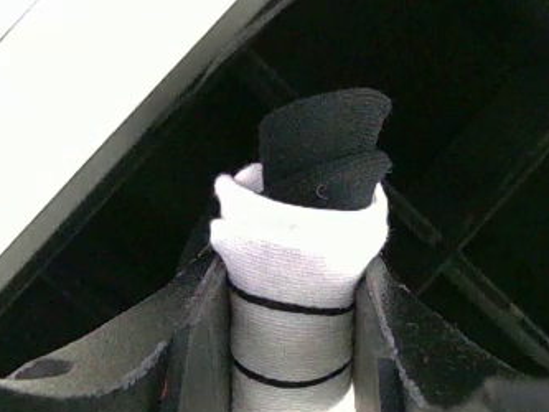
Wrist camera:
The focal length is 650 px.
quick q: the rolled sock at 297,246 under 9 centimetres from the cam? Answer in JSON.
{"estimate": false}
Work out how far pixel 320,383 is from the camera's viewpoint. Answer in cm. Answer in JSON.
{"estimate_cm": 13.3}
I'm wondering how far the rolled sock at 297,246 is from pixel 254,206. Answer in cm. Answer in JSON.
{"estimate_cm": 1.1}
